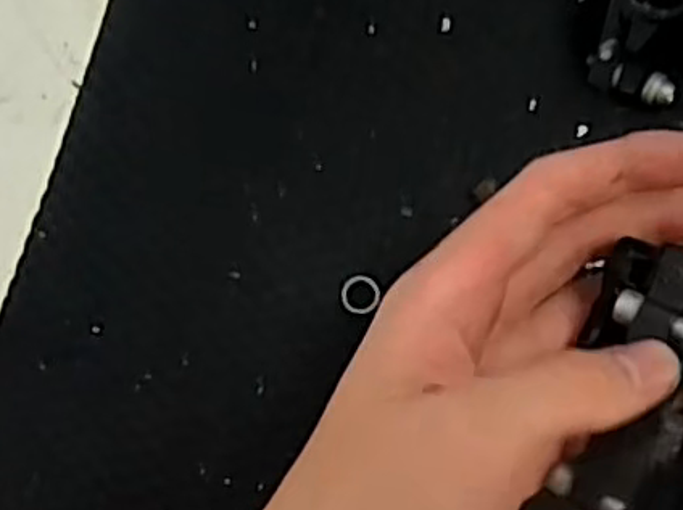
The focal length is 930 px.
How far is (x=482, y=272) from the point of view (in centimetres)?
22.8

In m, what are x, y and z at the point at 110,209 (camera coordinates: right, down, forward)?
(-0.089, -0.016, 0.370)

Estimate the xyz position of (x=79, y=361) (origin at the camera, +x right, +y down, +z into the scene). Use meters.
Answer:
(-0.100, 0.041, 0.360)

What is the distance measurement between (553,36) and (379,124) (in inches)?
2.81

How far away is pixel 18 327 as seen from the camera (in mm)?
371

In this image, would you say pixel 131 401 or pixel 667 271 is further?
pixel 131 401

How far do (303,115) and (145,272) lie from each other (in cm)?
8.5

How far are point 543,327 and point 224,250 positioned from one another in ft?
0.45

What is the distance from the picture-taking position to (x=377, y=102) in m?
0.35

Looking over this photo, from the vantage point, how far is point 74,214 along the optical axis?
376 mm

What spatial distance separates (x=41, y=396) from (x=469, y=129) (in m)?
0.19

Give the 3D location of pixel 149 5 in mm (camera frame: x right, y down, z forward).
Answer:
(-75, -97, 386)

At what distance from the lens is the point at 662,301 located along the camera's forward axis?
0.23 m

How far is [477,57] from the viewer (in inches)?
13.92

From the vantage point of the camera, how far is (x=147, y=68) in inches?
14.99

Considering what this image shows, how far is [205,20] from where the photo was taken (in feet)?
1.22

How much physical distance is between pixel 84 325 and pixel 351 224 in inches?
4.32

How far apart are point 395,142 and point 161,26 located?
10.7 cm

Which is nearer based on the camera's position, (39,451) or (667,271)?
(667,271)

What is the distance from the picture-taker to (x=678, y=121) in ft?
1.12
